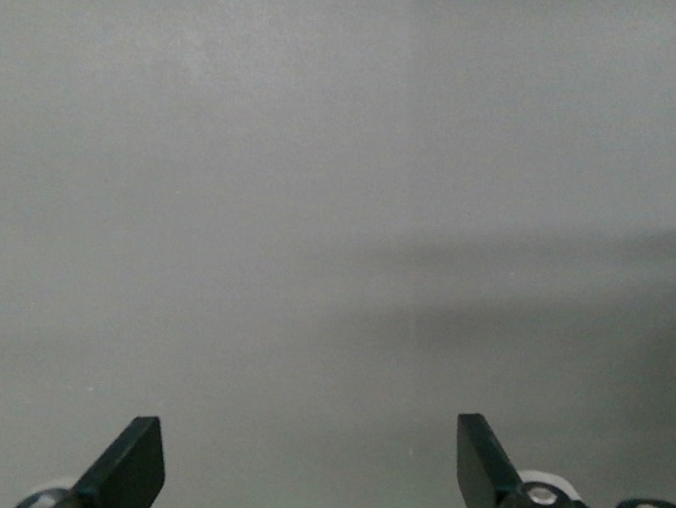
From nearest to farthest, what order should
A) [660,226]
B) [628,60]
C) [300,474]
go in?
[628,60] → [660,226] → [300,474]

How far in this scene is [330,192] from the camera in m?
0.533

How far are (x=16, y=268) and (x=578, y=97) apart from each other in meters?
0.628

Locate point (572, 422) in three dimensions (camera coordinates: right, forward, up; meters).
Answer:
(0.279, 0.594, -0.200)

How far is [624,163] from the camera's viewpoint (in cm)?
51.7

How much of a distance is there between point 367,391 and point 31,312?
39.5cm

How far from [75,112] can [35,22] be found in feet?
0.296

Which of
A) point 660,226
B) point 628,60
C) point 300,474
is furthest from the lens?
point 300,474

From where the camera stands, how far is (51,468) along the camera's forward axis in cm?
62.8

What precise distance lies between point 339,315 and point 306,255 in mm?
78

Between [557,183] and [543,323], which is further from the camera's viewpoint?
[543,323]

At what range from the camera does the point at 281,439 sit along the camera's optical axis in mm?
609

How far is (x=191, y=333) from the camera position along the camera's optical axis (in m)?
0.578

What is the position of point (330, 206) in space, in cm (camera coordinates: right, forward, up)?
(-0.7, 53.7, 5.0)

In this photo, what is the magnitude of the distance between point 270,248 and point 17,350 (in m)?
0.326

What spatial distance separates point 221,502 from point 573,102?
61.7cm

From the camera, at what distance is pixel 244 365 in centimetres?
58.6

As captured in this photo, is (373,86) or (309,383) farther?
(309,383)

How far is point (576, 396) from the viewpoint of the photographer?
0.585m

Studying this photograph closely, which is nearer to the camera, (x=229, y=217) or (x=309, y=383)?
(x=229, y=217)

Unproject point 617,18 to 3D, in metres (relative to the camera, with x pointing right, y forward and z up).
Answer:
(0.271, 0.484, 0.228)

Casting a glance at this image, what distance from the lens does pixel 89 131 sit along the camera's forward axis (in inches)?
20.64

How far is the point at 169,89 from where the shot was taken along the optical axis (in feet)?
1.678
